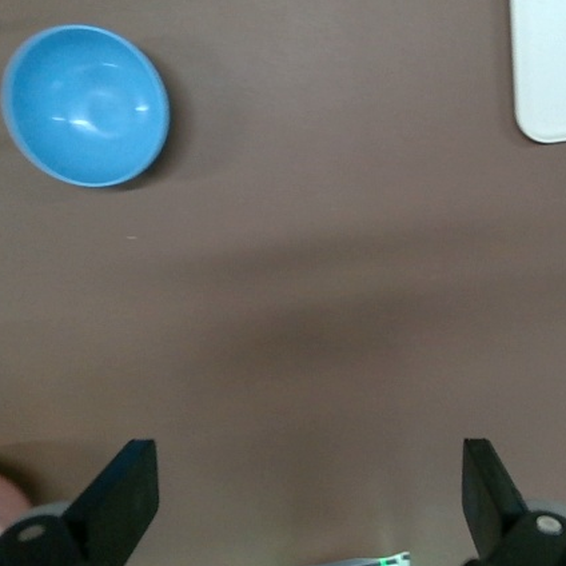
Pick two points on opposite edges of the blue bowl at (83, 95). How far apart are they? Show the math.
Physical size ≈ 13.5 cm
Edges: (85, 26), (85, 184)
Size in the image = 184 - 26 = 158 px
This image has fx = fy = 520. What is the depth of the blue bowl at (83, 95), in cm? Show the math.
Depth = focal length × physical size / size in the image = 520 × 13.5 / 158 = 44.4 cm
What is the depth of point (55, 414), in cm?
56.3
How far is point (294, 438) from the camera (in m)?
0.589
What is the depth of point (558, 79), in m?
0.514
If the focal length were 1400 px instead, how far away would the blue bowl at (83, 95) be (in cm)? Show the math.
Depth = focal length × physical size / size in the image = 1400 × 13.5 / 158 = 119.6 cm
